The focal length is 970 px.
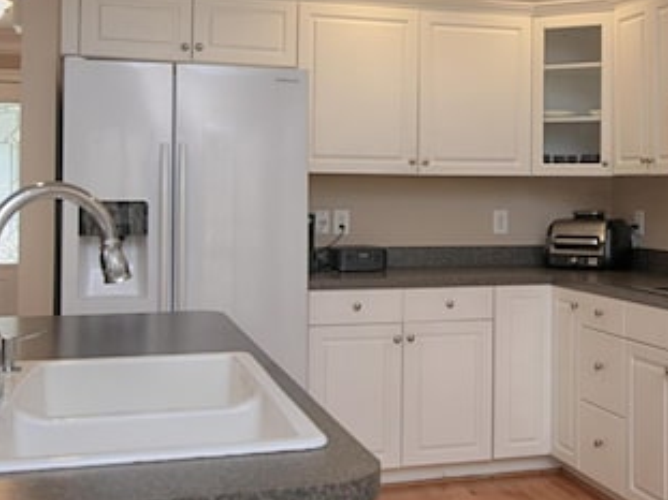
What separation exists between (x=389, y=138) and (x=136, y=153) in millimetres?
1126

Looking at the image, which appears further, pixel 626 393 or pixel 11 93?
pixel 11 93

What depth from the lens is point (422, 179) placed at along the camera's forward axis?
4594 millimetres

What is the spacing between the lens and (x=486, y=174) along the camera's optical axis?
430cm

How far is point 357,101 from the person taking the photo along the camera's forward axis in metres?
4.12

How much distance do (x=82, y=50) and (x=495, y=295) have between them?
1.92 meters

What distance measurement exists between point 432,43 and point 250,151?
104cm

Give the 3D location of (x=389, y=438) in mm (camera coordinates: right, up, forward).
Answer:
(235, -770, 4040)

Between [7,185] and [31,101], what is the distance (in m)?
4.24

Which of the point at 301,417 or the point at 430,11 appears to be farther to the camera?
the point at 430,11

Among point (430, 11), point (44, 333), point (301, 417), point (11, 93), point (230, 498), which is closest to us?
point (230, 498)

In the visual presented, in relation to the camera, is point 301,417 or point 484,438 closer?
point 301,417

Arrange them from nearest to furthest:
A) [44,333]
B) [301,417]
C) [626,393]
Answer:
[301,417]
[44,333]
[626,393]

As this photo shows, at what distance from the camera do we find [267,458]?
1297 mm

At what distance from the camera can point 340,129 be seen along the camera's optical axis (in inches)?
162

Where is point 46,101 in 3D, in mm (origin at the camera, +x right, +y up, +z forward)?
(-1042, 546, 3650)

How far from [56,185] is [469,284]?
103 inches

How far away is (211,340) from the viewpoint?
2265mm

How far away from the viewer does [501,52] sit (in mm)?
4241

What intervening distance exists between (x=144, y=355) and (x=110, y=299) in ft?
5.16

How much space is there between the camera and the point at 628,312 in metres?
3.50

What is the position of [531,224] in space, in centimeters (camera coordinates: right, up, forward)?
(98, 13, 474)

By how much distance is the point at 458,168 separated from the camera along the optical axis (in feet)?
13.9
